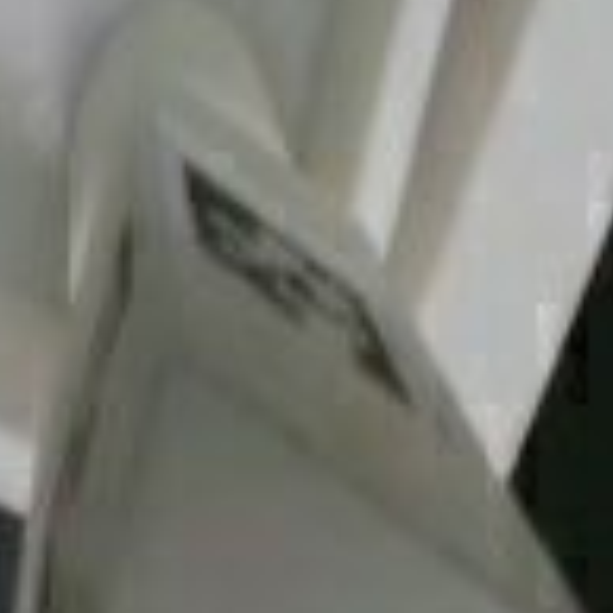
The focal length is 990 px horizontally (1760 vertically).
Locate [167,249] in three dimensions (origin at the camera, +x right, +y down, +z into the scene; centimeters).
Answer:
(-1.0, -0.2, 7.1)

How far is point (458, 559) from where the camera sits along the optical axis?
6.3 centimetres

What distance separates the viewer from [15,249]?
15.5 cm

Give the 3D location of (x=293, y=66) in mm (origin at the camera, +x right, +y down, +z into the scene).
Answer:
(-2, -21, 158)

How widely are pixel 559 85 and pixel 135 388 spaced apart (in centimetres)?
9.1

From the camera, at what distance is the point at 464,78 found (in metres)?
0.142

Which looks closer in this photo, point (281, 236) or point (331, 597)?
point (331, 597)

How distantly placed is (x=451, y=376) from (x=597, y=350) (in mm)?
50

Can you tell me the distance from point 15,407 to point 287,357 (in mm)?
79

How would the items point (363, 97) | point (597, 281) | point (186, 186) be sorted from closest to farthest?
1. point (186, 186)
2. point (363, 97)
3. point (597, 281)

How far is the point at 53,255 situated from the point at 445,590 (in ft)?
0.351

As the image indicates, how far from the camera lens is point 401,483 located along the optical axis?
0.067 metres

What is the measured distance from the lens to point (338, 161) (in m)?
0.145

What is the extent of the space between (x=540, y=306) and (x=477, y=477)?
2.73 inches

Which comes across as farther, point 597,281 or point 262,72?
point 597,281

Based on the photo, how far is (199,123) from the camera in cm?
11.0

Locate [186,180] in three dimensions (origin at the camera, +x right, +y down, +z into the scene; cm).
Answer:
(-1.1, -0.6, 9.1)

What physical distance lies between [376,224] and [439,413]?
5.5cm

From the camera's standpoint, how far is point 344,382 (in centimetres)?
7.6

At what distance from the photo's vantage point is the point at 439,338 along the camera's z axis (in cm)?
14.5

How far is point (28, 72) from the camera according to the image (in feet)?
0.489

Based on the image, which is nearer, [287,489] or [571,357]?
[287,489]

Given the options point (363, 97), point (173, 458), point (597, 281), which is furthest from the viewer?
point (597, 281)
